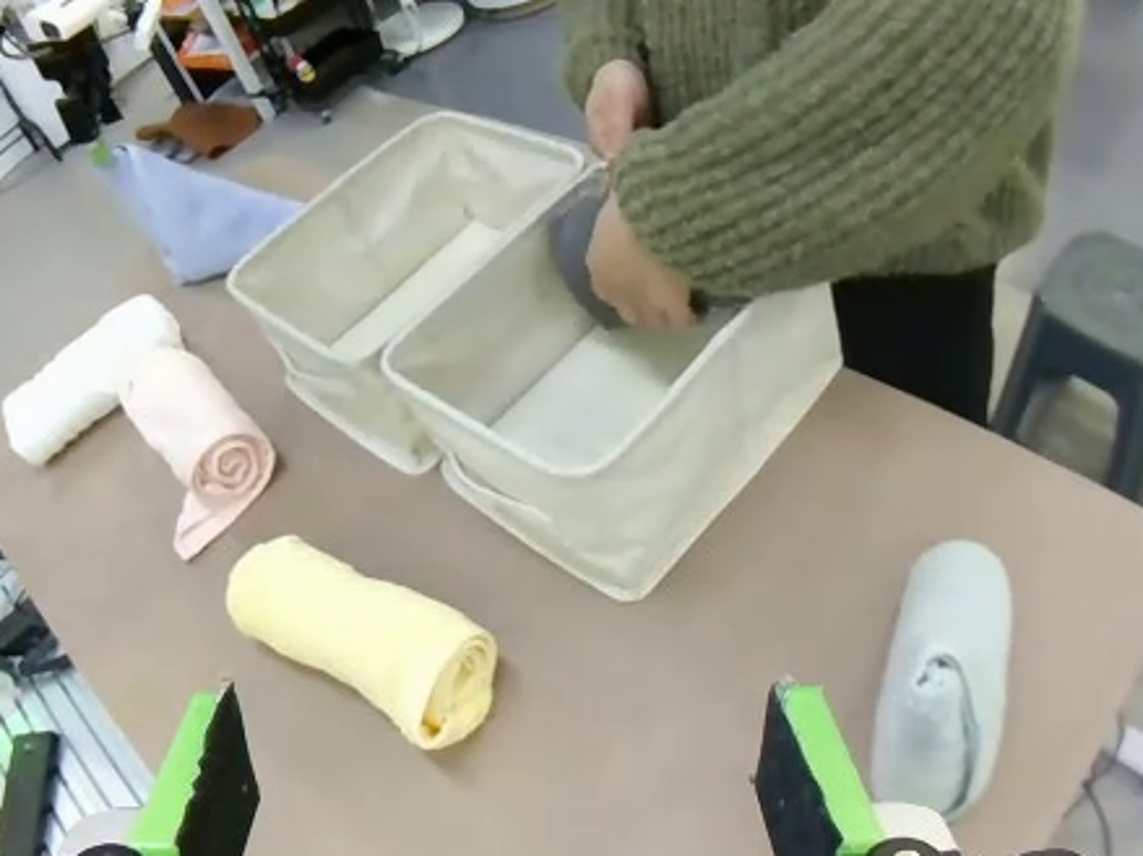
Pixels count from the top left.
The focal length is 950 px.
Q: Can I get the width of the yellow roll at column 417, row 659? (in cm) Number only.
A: 7.5
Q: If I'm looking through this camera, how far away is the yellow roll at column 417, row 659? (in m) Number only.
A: 0.578
